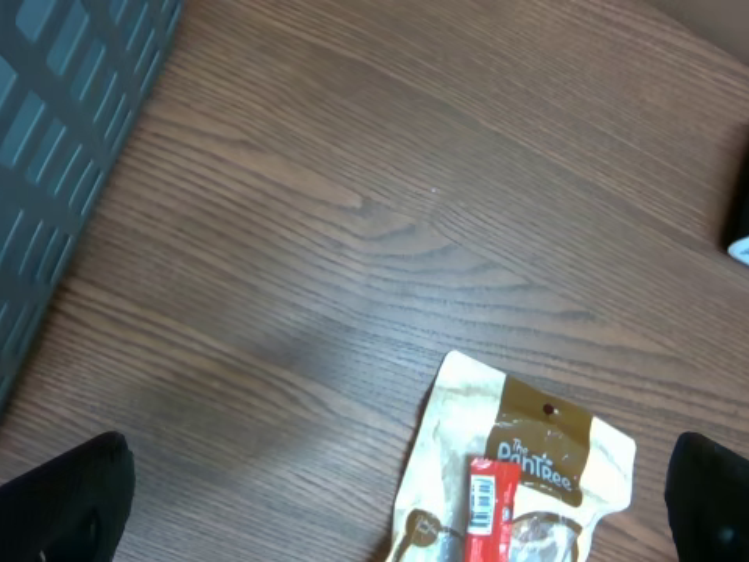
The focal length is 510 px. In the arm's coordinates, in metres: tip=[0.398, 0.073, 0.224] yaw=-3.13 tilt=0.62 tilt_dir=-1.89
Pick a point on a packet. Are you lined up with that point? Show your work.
Packet: pixel (492, 419)
Where the gripper would land if it went straight down: (305, 379)
Gap right in the picture ≈ 0.119 m
Gap up in the picture ≈ -0.024 m
Picture right, in the arm's axes = (cos(yaw), sin(yaw)) = (cos(-3.13), sin(-3.13)) = (-1.000, -0.012)
Picture up, in the arm's axes = (-sin(yaw), cos(yaw)) = (0.012, -1.000)
Move = gap right × picture right + gap up × picture up = 0.119 × (-1.000, -0.012) + (-0.024) × (0.012, -1.000) = (-0.119, 0.023) m
Target = tip + move = (0.398, 0.073) + (-0.119, 0.023) = (0.279, 0.096) m
Distance to move = √((-0.119)² + 0.023²) = 0.121 m
Lined up (within 0.02 m)? 0.121 ≥ 0.02, so no
